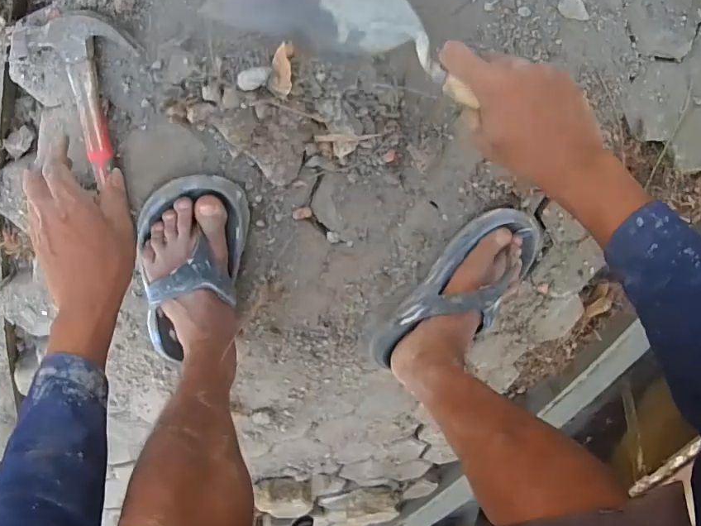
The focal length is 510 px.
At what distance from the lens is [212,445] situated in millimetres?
379

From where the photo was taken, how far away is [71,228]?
1.097 ft

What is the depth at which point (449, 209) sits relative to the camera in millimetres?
561

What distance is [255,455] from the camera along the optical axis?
88.0 centimetres

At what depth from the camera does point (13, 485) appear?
9.72 inches

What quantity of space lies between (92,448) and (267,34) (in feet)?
1.146

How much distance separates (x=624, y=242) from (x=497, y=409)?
0.755 ft

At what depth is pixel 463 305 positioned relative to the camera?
0.566 meters

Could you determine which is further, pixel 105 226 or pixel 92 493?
pixel 105 226

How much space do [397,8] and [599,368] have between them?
768 mm

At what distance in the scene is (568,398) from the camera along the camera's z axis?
90.2 centimetres

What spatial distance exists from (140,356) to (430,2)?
0.569m

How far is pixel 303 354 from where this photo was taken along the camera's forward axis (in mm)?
686

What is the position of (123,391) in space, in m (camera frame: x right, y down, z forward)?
(-0.351, 0.197, 0.716)

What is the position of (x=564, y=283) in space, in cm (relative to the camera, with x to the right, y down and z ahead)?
(29.6, 2.4, 66.0)

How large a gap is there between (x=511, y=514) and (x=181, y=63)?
0.463 m

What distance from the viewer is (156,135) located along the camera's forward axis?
18.43 inches

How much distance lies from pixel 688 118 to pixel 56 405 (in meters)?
0.690

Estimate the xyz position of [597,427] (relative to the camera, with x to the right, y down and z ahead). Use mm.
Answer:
(892, 556, 1585)
